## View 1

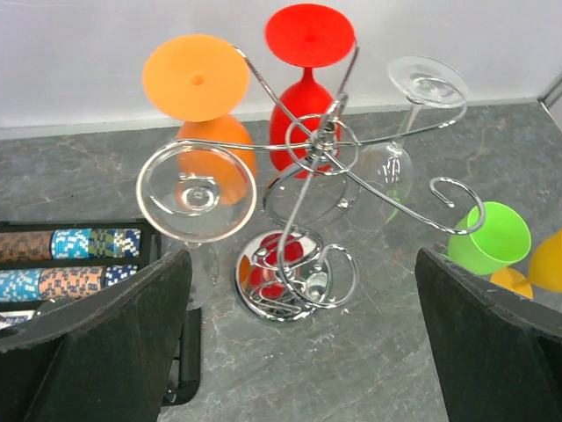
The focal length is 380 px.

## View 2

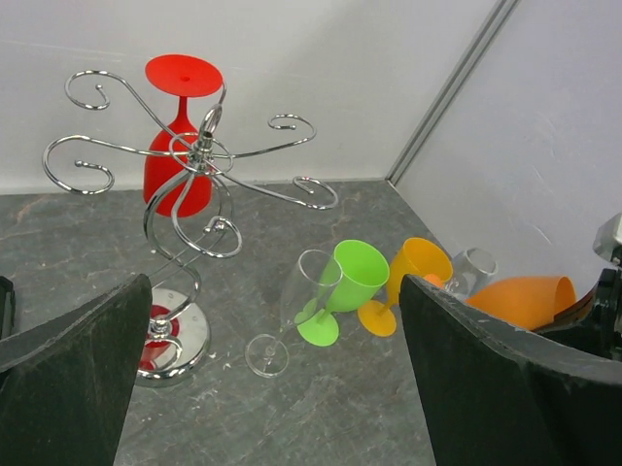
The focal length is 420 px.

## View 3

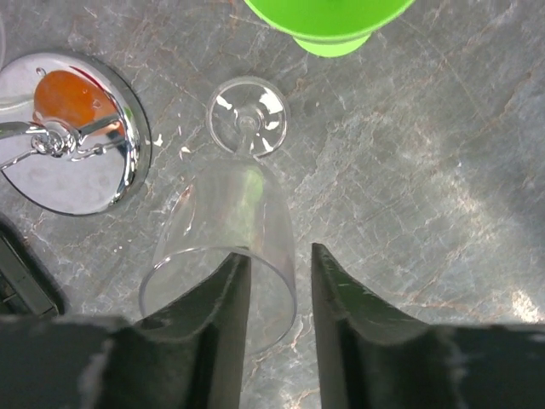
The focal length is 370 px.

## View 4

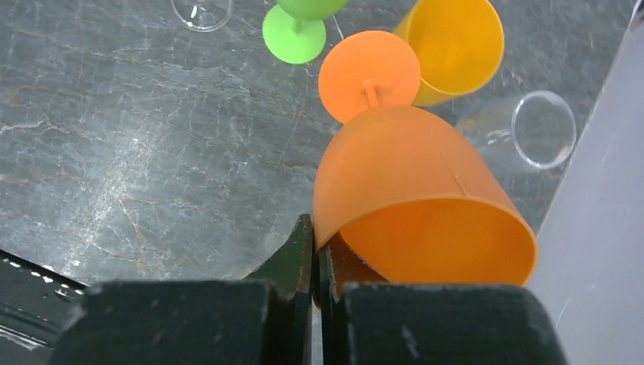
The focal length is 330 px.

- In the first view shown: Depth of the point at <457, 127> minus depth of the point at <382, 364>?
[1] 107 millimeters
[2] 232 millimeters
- 2
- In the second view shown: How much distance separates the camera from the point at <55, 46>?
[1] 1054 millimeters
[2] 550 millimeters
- 2
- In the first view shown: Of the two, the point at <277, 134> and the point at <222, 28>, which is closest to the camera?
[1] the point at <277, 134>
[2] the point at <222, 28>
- 1
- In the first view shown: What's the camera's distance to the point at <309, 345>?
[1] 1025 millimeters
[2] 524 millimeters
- 2
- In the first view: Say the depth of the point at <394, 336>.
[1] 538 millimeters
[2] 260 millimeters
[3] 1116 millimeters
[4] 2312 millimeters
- 1
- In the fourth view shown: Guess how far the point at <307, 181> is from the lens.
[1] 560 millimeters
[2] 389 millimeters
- 2
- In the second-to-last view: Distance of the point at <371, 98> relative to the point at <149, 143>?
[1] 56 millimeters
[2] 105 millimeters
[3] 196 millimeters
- 3
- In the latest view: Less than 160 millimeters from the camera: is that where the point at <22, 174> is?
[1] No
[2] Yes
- 1
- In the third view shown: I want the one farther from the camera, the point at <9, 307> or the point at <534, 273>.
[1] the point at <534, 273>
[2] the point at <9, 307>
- 2
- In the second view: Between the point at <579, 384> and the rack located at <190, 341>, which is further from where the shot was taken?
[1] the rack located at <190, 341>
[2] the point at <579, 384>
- 1
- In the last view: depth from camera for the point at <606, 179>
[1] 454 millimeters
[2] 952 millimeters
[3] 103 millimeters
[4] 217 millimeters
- 1
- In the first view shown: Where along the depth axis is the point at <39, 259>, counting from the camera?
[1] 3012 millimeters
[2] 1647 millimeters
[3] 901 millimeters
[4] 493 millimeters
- 4
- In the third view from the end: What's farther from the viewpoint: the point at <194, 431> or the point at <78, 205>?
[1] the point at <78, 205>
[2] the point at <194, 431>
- 1
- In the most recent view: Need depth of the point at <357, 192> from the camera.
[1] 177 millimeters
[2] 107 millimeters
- 2
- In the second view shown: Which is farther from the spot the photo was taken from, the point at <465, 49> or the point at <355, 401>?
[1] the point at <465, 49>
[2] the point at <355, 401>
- 1
